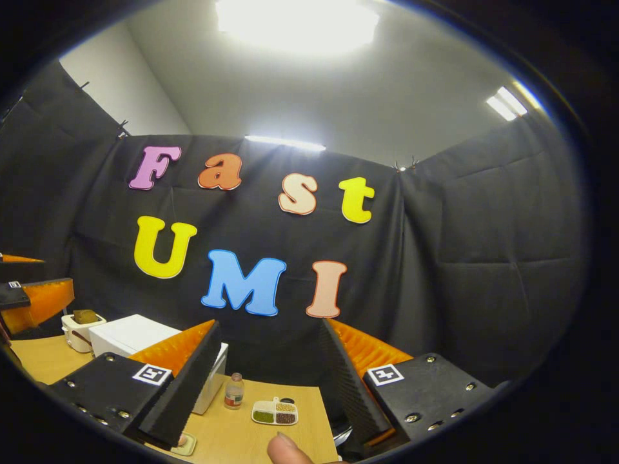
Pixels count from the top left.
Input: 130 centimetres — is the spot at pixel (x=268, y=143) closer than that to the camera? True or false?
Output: true
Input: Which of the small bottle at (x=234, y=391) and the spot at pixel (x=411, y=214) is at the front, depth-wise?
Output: small bottle at (x=234, y=391)
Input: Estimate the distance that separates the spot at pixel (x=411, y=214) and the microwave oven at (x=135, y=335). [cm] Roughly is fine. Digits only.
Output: 129
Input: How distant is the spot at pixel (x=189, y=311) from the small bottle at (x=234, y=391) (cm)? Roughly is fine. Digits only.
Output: 45
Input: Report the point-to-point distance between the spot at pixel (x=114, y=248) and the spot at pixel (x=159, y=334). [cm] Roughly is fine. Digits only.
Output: 56
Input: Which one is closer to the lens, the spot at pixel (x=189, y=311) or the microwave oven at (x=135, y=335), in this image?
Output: microwave oven at (x=135, y=335)
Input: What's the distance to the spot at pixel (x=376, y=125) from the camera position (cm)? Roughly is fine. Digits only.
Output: 210
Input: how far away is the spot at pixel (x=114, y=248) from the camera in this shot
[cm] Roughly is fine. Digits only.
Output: 65
